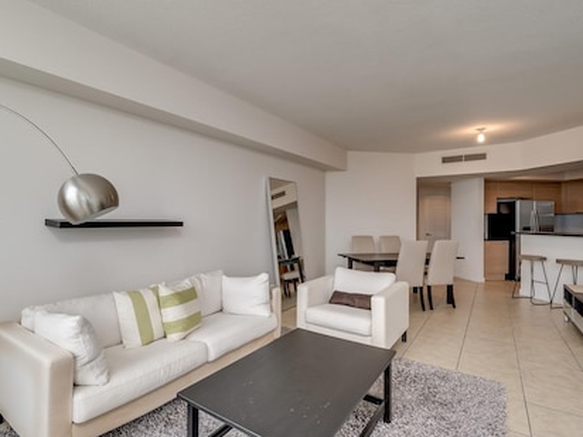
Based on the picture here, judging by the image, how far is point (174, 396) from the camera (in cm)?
213

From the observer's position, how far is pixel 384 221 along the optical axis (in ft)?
22.0

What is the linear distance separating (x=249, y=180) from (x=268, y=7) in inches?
96.6

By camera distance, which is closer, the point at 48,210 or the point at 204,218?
the point at 48,210

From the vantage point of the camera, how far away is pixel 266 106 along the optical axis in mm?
3930

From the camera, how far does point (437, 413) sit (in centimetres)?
224

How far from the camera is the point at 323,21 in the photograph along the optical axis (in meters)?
2.28

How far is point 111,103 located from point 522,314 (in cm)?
552

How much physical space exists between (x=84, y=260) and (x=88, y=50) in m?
1.60

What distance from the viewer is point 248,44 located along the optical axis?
2.54m

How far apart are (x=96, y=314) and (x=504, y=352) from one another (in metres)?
3.66

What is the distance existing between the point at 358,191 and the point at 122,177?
15.6 ft

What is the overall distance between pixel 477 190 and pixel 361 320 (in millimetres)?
5307

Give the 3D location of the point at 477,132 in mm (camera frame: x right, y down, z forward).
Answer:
(2731, -1290, 5183)

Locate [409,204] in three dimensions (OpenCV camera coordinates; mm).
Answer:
(2278, -281, 6736)

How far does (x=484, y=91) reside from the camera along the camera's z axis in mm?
3609

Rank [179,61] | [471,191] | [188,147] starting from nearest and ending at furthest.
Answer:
[179,61], [188,147], [471,191]

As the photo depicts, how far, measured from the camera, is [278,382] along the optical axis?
1.77 metres

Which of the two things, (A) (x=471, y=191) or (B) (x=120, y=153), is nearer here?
(B) (x=120, y=153)

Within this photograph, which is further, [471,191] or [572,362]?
[471,191]

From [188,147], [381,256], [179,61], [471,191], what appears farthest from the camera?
[471,191]

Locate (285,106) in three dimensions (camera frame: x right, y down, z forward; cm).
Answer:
(-11, -134, 395)

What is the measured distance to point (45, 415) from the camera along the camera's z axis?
1475 millimetres
